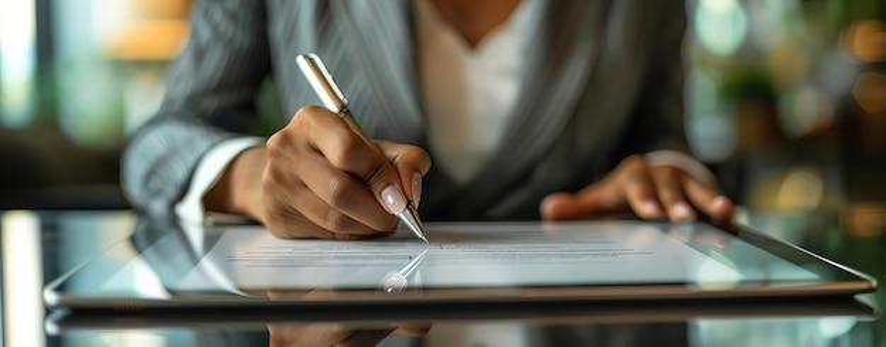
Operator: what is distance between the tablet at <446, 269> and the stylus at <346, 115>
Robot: 0.16 m.
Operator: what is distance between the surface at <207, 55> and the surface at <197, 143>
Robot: 0.20 m.
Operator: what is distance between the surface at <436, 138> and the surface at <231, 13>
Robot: 0.19 m.
